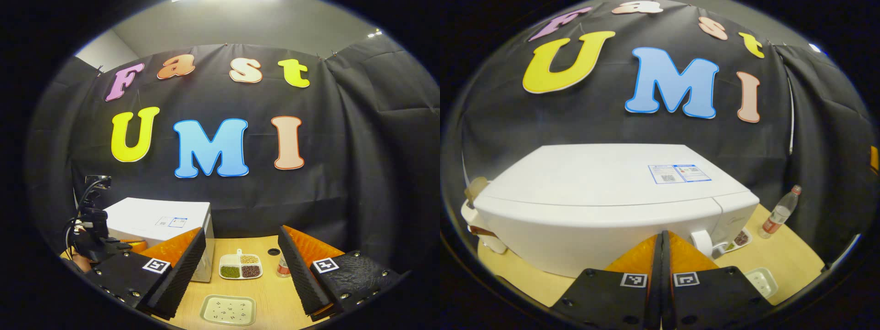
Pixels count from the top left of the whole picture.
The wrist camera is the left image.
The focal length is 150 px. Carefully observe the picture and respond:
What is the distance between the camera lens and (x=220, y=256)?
0.488m

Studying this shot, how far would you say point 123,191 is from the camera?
2.101 ft

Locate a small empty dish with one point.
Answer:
[229, 310]

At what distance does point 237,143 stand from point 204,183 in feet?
0.802

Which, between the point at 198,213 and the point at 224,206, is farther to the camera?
the point at 224,206

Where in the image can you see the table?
[278,293]

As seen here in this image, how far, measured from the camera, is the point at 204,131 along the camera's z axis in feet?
2.056

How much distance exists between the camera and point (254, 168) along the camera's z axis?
62.4 cm

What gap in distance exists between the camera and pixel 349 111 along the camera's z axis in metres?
0.485

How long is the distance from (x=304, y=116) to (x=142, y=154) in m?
0.807

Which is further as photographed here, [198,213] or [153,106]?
[153,106]

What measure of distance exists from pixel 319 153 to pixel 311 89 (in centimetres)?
41.5

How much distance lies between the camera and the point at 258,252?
1.630ft

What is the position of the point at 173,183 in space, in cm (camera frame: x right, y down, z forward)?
(-21.7, 9.2, 64.0)

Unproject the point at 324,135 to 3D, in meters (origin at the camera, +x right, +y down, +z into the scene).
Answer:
(0.521, -0.174, 0.583)

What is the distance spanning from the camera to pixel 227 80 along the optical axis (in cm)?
61.4

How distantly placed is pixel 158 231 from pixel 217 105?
0.597 meters

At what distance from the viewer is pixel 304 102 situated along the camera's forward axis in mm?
594

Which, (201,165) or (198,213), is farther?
(201,165)
